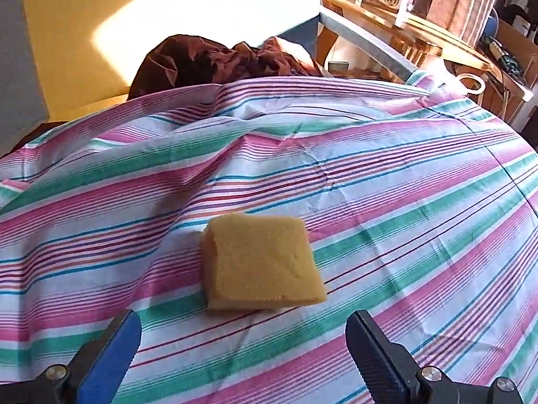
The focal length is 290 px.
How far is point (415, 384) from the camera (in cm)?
6.4
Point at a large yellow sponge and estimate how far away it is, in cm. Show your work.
Pixel: (258, 262)
Edges: (261, 216), (265, 308)
Size in the image = √((265 − 261)² + (308 − 216)²) = 92 px
Actual size ≈ 5.5 cm
Distance = focal length × actual size ÷ size in the image = 290 × 5.5 ÷ 92 = 17.3 cm
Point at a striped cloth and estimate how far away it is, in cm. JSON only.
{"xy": [440, 225], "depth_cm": 23.2}
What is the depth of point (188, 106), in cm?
26.5
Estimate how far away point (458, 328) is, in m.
0.178
